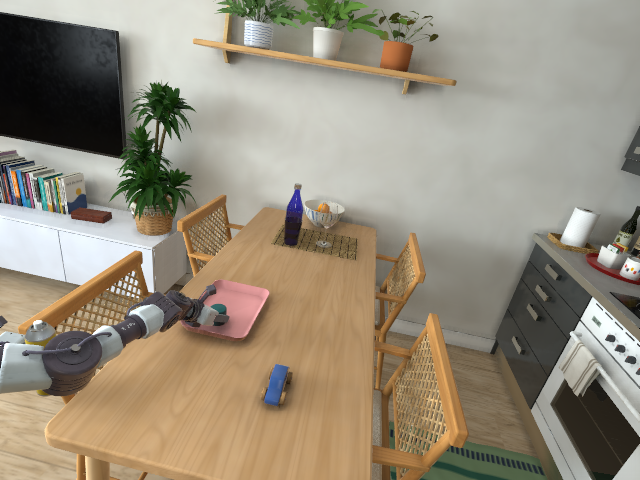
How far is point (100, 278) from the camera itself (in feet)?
3.876

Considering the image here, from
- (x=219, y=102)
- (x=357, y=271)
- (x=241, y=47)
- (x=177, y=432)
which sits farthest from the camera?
(x=219, y=102)

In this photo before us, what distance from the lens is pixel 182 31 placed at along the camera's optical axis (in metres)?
1.980

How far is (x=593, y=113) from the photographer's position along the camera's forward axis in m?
1.830

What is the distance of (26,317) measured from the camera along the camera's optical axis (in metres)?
2.100

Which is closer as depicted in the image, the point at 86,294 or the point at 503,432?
the point at 86,294

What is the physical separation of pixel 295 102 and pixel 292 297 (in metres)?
1.198

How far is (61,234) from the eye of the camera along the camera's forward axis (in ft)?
6.975

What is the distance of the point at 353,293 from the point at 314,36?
127.0 cm

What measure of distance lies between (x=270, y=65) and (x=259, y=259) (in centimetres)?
111.5

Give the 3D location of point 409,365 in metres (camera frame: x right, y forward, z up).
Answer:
(0.328, 1.302, -0.459)

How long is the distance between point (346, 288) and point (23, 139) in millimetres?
2336

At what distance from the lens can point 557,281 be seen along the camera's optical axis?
1.819 meters

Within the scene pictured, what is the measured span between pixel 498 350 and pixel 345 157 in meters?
1.644

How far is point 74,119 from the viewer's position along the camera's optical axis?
219.0cm

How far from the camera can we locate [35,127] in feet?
7.384

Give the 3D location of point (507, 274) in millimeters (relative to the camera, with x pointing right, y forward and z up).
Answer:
(1176, 2230, -216)

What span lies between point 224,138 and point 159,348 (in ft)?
4.839

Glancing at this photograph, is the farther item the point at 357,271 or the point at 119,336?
the point at 357,271

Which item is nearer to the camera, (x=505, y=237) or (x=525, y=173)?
(x=525, y=173)

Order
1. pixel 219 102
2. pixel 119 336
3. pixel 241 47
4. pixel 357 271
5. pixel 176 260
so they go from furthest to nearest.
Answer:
pixel 176 260
pixel 219 102
pixel 241 47
pixel 357 271
pixel 119 336

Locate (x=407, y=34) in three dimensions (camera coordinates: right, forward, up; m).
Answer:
(0.448, 1.822, 1.053)

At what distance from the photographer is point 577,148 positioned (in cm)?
190.3
